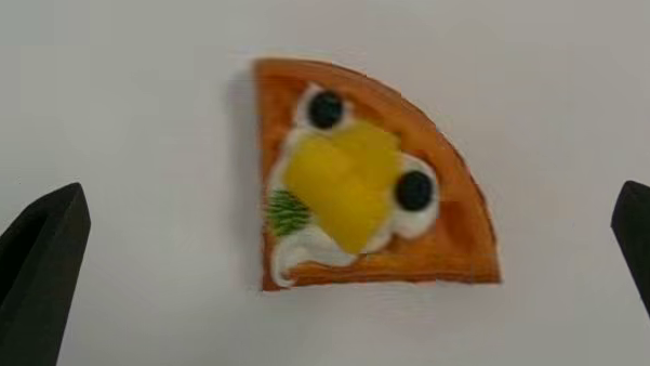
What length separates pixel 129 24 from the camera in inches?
11.57

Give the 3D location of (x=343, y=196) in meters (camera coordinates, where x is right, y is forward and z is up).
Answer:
(0.006, 0.222, -0.005)

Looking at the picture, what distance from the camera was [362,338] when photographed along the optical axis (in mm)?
279

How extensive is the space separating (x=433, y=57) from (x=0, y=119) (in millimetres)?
187

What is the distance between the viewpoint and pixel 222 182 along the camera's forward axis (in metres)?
0.288

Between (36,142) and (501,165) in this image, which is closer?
(501,165)

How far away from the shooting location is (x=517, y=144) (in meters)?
0.270

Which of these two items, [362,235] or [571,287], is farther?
[571,287]

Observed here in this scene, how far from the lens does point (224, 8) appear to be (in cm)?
28.8

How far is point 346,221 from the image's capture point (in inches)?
8.79

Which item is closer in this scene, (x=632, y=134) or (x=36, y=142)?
(x=632, y=134)

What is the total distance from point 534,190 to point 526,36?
0.190 feet

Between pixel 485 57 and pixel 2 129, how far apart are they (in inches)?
8.09

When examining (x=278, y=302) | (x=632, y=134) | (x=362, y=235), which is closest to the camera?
(x=362, y=235)

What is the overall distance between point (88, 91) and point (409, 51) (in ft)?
0.444

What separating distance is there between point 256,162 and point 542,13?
12.4 cm

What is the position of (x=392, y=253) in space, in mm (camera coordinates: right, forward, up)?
(23, 240, -25)

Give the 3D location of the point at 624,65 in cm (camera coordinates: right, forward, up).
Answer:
(11.1, 26.4, 4.3)

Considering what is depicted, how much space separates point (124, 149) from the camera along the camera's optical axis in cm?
29.4

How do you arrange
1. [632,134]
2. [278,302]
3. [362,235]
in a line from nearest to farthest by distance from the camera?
[362,235]
[632,134]
[278,302]

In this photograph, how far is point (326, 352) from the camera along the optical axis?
281mm

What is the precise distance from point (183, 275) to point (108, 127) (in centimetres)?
7.0

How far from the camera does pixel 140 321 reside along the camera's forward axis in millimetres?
293
